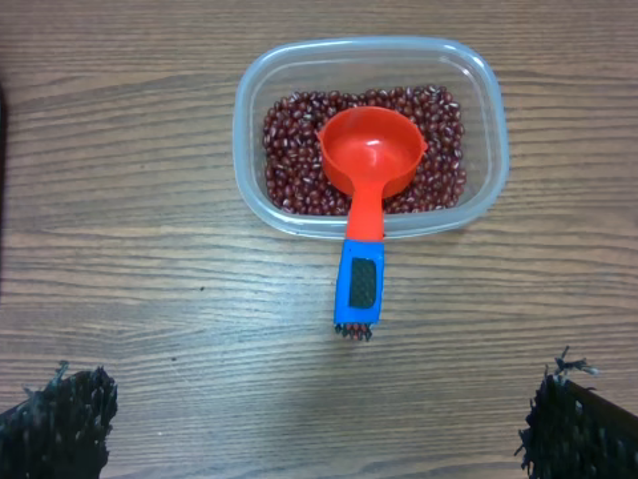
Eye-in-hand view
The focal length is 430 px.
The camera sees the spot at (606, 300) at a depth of 30.7 cm.
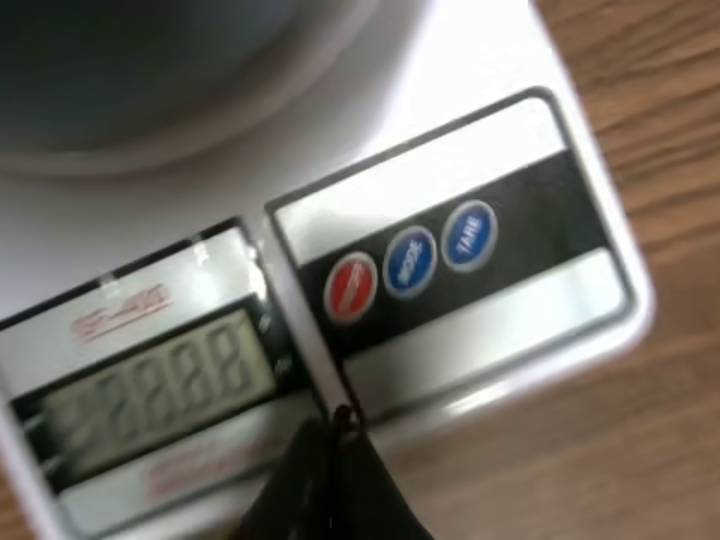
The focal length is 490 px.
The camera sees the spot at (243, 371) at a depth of 10.8 cm.
